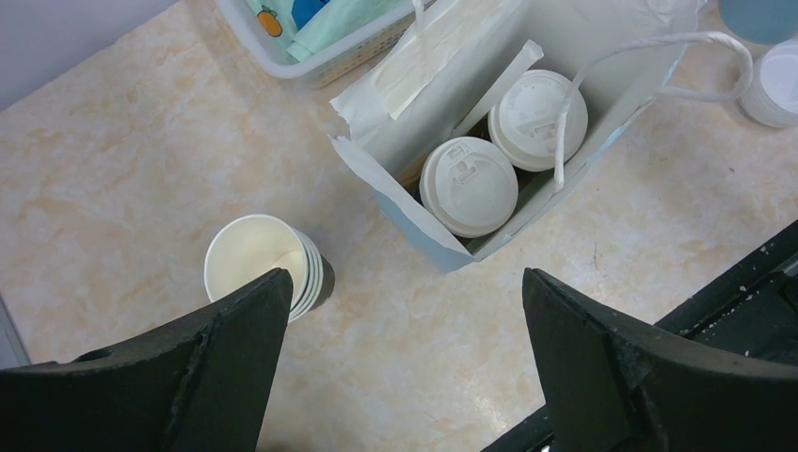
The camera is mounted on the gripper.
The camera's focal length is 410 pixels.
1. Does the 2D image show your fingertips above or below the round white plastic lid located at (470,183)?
below
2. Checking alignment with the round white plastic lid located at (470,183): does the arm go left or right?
right
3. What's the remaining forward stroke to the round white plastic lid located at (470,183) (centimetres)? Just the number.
17.4
